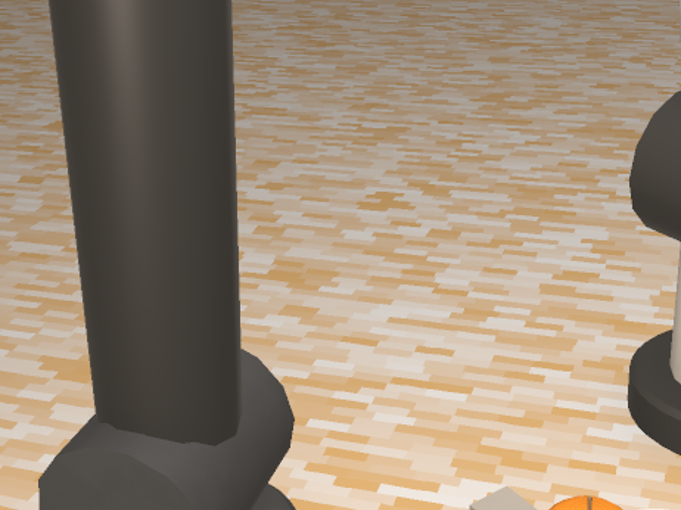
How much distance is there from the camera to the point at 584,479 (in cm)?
68.7

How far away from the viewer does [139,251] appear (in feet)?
1.584

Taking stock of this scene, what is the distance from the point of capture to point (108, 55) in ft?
1.441

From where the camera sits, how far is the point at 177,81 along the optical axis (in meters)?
0.449

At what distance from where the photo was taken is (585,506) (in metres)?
0.582

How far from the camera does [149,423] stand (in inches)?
20.88
